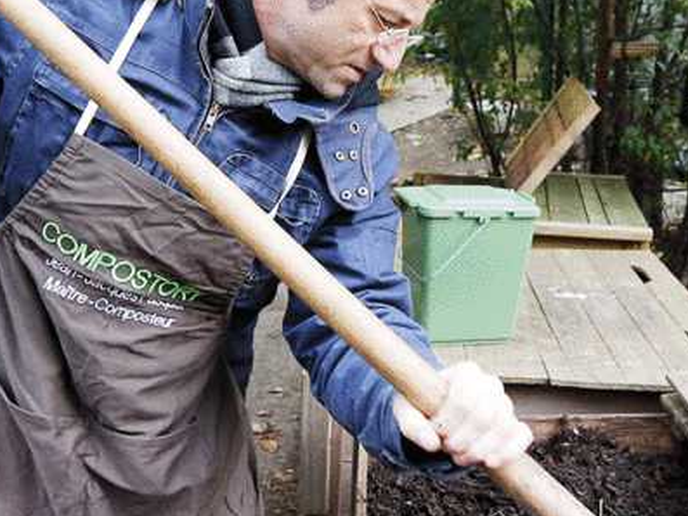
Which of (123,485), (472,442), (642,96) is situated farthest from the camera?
(642,96)

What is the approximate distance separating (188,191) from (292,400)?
381 centimetres

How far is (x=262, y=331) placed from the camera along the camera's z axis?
20.1 ft

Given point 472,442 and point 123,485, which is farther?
point 123,485

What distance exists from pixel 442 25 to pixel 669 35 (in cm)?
133

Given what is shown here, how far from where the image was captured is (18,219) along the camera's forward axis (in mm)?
1583

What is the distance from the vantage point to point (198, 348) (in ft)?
5.62

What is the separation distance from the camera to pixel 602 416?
9.17 ft

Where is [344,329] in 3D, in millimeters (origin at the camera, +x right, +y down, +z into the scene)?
(2, 113, 1438)

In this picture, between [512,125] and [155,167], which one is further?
[512,125]

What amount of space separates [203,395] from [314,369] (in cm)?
24

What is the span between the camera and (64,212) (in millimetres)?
1553

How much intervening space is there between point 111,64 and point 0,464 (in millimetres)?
744

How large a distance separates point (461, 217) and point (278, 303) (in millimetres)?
3625

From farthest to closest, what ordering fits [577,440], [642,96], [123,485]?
[642,96]
[577,440]
[123,485]

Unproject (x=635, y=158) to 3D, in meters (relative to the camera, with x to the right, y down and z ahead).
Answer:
(1.83, -0.63, 5.51)

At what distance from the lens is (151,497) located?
5.81 ft

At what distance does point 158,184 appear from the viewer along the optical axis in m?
1.56

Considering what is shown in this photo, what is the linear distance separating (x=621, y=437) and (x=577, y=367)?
11.5 inches

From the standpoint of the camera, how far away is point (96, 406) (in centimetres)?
164

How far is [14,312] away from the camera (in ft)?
5.28

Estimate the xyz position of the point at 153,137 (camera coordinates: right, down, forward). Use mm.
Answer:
(-290, -186, 1432)

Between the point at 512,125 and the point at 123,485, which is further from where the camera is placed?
the point at 512,125
